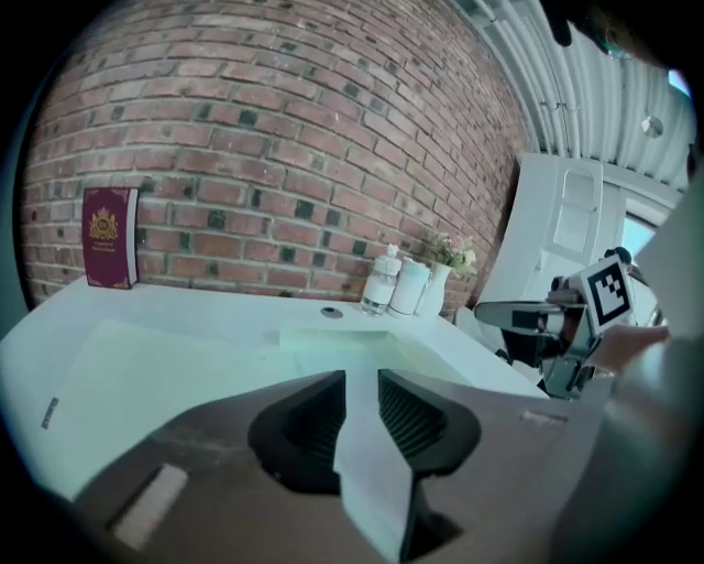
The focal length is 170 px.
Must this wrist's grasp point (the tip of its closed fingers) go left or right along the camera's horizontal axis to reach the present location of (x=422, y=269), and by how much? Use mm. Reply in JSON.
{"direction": "right", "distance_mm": 179}

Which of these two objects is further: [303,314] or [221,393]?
[303,314]

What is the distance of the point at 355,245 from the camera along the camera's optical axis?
1.526ft

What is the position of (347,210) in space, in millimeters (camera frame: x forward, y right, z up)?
(412, -24, 196)

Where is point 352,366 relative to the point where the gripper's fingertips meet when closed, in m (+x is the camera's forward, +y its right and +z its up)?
(0.156, -0.014, -0.083)

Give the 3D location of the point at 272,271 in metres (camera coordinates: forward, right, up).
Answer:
(0.388, -0.209, 0.036)

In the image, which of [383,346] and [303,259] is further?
[303,259]

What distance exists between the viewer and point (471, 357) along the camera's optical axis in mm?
390

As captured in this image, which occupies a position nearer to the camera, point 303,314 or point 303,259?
point 303,314

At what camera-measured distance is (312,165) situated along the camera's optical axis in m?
0.33

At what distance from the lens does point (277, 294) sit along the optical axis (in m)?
0.42

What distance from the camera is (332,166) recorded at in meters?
0.35

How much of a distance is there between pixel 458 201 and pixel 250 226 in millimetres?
743

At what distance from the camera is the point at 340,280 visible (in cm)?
49.0

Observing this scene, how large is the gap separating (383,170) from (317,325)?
1.445 ft

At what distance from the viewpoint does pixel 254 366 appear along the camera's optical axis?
8.03 inches

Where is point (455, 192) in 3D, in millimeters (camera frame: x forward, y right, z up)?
(560, 403, 379)

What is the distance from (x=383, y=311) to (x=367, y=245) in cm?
19.9

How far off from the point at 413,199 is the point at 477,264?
70.0cm

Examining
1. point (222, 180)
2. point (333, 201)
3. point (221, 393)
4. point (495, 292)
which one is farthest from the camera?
point (495, 292)

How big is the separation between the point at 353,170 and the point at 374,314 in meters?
0.39

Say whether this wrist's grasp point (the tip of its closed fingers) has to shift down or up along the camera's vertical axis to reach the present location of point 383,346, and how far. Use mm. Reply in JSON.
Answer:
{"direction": "down", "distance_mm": 76}

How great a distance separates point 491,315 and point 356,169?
42.6cm

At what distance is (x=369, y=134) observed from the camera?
1.126 ft

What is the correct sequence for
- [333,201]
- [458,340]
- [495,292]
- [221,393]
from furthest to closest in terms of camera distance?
[495,292] > [458,340] > [333,201] > [221,393]

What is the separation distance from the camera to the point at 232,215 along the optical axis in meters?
0.29

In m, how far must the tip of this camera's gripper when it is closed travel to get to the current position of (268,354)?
0.20
